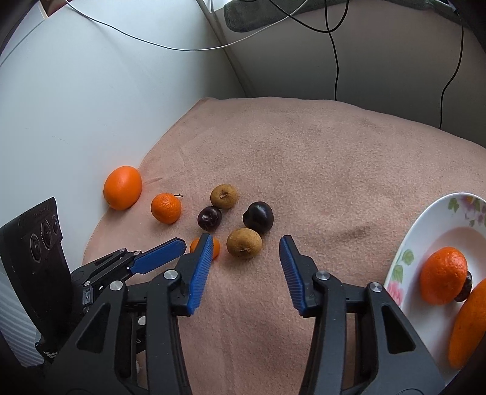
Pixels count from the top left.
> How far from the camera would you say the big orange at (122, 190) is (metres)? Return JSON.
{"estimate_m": 0.243}
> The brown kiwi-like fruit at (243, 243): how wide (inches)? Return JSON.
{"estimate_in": 1.1}
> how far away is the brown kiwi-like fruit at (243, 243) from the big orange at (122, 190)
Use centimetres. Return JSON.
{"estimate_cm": 21.7}
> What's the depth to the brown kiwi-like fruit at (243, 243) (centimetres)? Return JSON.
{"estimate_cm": 14.1}
